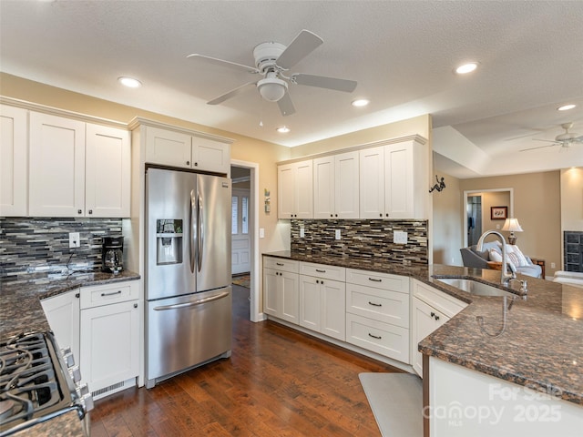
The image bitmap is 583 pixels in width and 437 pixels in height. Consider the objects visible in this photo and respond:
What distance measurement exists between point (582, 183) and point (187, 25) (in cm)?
829

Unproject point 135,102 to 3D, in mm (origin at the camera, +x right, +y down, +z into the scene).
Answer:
(-1572, -1168, 2924)

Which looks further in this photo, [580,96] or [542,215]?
[542,215]

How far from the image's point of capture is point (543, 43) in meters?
1.91

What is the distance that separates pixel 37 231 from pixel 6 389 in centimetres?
215

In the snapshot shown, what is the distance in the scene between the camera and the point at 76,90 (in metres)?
2.64

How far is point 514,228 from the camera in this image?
5883 mm

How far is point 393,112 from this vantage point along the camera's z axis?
10.4ft

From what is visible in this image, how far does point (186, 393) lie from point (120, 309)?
0.88 meters

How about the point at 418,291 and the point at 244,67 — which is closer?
the point at 244,67

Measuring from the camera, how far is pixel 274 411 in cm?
217

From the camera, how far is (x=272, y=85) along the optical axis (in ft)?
6.14

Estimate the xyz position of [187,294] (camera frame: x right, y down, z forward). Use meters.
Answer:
(-0.97, 0.71, 2.70)

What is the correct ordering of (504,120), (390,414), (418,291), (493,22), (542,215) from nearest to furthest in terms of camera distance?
(493,22) < (390,414) < (418,291) < (504,120) < (542,215)

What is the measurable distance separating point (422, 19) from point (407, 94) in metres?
1.05

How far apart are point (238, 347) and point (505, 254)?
272 centimetres

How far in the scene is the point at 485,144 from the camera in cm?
564

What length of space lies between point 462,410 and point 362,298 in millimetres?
2006

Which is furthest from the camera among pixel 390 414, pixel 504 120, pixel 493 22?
pixel 504 120

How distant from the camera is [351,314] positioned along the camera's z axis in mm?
3127

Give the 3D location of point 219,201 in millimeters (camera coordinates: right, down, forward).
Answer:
(-733, -171, 2941)

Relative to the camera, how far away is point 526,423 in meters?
0.91
